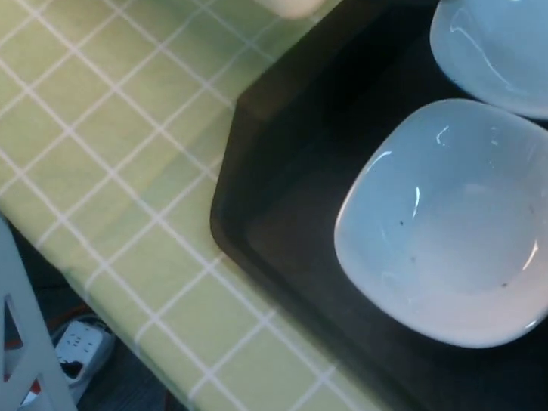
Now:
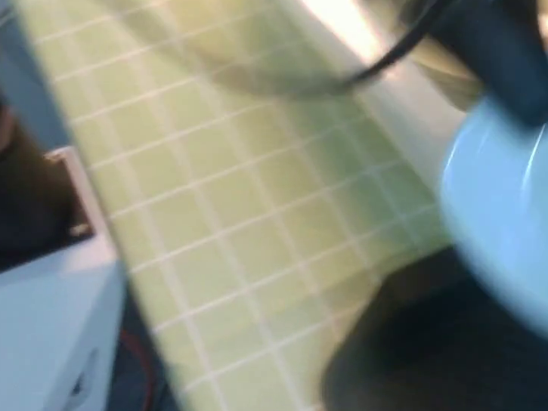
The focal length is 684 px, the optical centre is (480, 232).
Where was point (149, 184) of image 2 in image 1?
out of view
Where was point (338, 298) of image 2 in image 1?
[207, 146]
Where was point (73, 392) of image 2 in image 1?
[8, 344]
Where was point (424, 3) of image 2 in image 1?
out of view
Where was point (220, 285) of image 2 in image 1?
[86, 177]
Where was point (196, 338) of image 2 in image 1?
[80, 235]
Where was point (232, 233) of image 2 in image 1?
[81, 123]
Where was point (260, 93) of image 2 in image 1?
out of view
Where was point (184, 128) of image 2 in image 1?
out of view
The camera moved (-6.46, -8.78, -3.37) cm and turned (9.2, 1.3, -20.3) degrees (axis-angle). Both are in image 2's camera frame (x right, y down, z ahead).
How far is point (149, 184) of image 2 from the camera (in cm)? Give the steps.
Match in image 1: out of view, so can't triangulate
Depth by eye ≈ 50.5 cm
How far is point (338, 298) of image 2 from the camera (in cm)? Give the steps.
Match in image 1: (207, 146)
Lens distortion: small
With the camera's turn undone = (207, 146) rotated by (-9.2, -1.3, 20.3) degrees = (222, 163)
Disparity in y = 163 − 298 = -135 px
Pixels from centre = 163 − 232 = -69 px
Depth = (focal length × move down − pixels from centre × move ahead) ÷ disparity = (684 × (-8.78) − (-69) × (-3.37)) ÷ (-135) = (-6005.52 − 232.53) ÷ (-135) = -6238.05 ÷ (-135) = 46.2 cm
